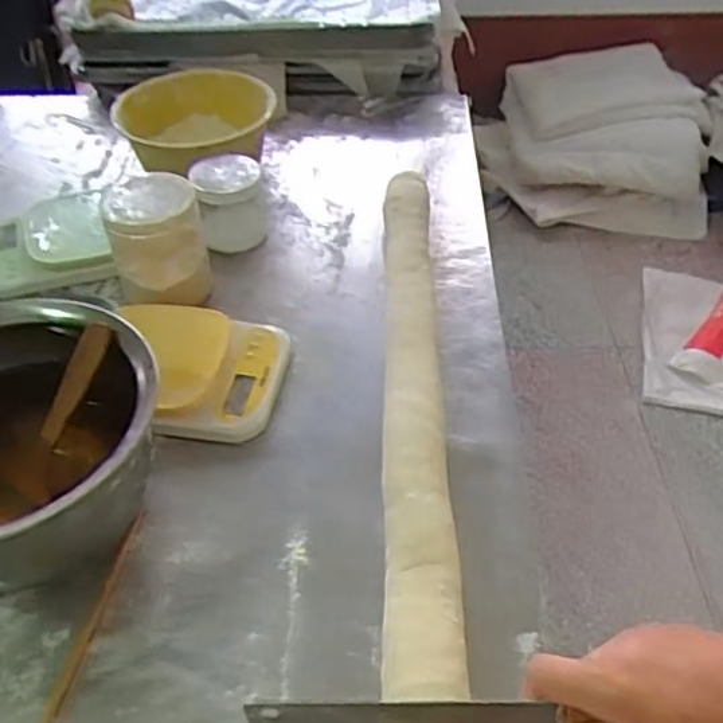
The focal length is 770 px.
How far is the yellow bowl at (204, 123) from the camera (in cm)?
101.8
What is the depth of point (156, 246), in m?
0.79
